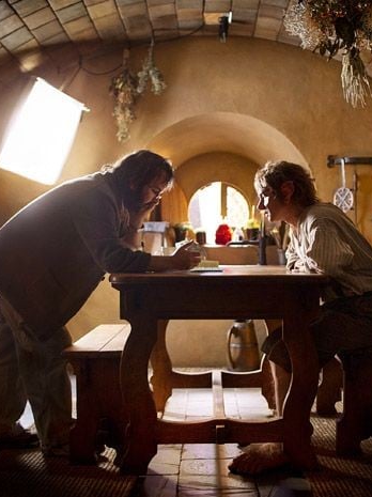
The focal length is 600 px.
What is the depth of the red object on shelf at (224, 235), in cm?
730.9
